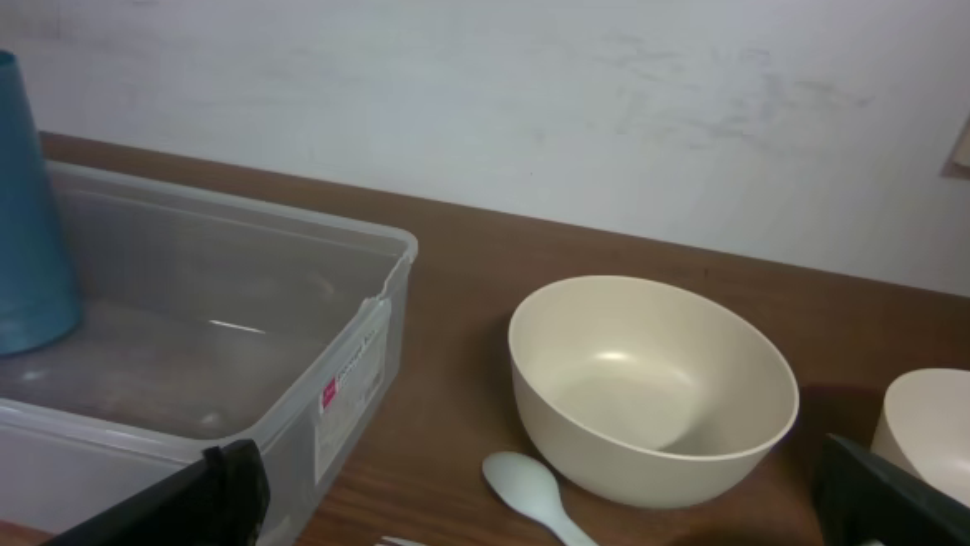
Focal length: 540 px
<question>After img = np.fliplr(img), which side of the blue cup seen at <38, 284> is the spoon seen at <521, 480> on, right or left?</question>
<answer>left</answer>
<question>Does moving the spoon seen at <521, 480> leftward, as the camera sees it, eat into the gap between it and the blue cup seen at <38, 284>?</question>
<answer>yes</answer>
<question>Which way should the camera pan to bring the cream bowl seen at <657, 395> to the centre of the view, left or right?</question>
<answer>right</answer>
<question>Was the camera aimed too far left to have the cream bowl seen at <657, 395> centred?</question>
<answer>yes</answer>
